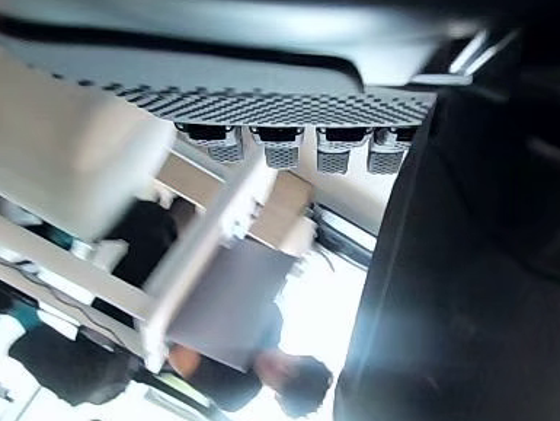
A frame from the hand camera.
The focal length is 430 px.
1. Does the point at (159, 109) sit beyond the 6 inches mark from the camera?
nope
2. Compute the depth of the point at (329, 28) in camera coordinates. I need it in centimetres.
4.8 centimetres
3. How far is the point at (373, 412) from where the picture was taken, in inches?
2.4 inches
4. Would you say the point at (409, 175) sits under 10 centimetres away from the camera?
yep
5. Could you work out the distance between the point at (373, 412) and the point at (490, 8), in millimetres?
54 millimetres
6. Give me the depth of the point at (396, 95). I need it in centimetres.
6.0 centimetres
